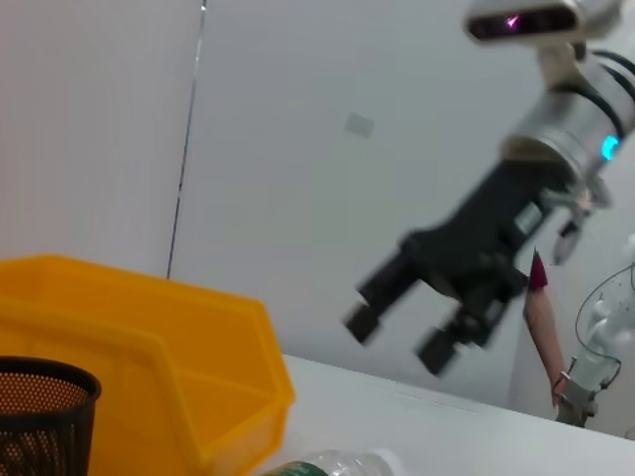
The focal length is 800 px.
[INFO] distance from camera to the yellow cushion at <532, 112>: Not found
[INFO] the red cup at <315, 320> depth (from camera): Not in view
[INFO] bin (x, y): <99, 356>
